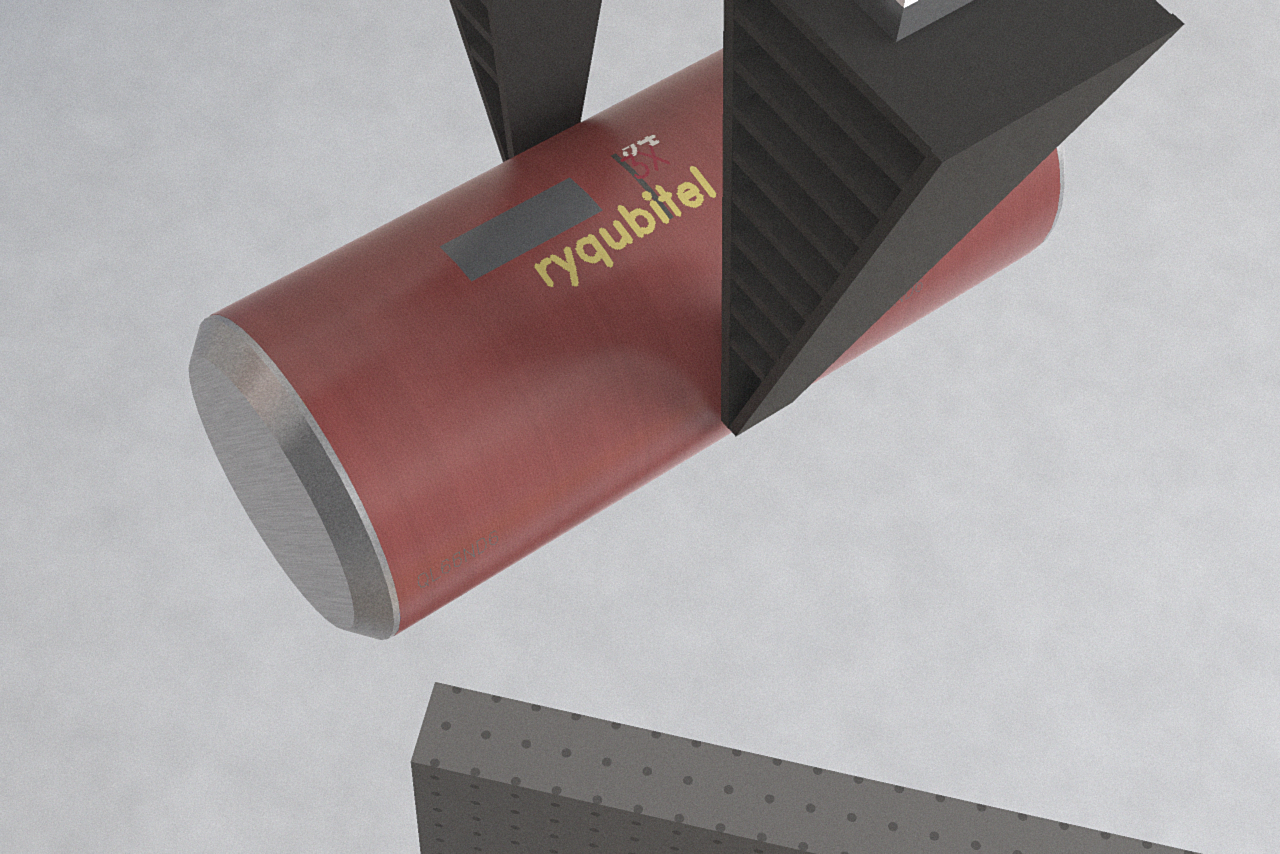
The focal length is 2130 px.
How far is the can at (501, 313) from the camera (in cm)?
30.8
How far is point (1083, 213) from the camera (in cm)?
204.3
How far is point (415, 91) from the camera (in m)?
2.088
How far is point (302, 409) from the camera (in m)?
0.284
